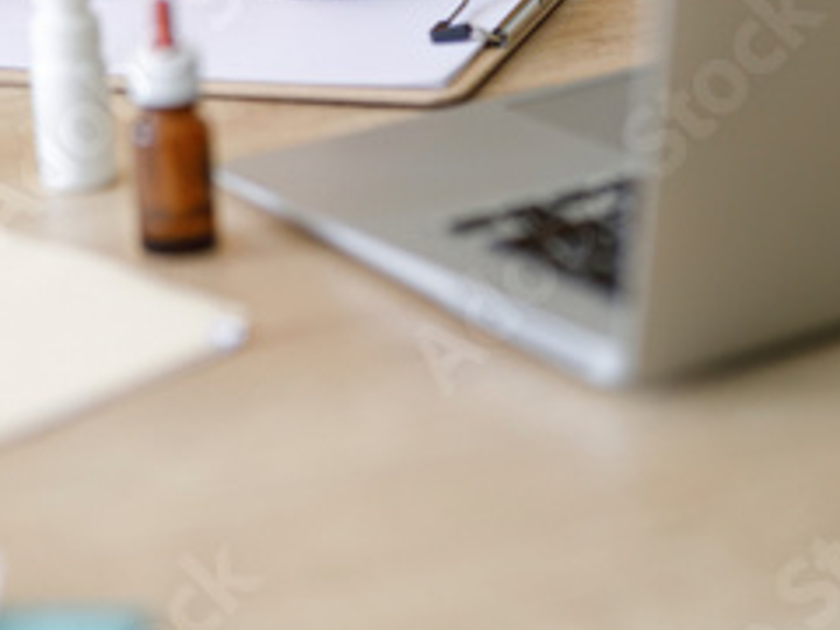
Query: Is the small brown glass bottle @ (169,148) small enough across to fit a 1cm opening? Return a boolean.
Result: False
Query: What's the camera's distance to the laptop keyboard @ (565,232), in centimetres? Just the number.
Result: 86.0
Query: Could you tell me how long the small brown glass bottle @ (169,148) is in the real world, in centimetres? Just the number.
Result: 7.8
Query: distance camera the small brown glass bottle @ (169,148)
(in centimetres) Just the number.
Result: 87.5
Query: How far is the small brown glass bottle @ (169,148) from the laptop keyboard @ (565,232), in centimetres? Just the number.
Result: 12.5
